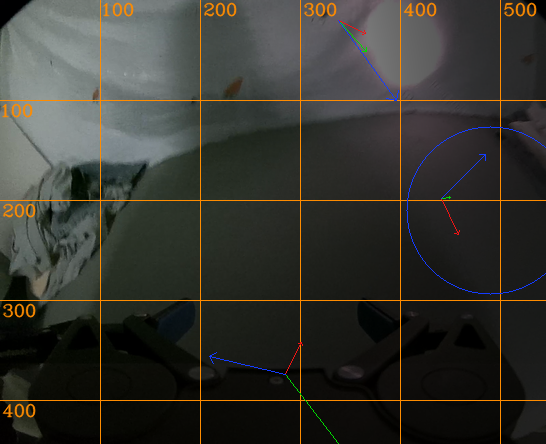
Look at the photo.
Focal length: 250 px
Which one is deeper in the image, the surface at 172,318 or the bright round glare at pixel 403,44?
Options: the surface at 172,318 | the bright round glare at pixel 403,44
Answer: the bright round glare at pixel 403,44
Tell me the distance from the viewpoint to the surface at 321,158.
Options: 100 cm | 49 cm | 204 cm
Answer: 49 cm
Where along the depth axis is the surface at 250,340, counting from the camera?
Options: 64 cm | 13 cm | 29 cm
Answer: 29 cm
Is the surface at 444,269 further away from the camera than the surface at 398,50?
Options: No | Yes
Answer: No
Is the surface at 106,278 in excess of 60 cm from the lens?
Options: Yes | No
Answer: No
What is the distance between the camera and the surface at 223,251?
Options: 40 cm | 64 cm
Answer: 40 cm
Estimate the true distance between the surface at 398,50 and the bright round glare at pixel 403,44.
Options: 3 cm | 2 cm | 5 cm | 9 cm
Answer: 2 cm
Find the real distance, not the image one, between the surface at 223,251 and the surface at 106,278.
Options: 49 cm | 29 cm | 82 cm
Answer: 29 cm
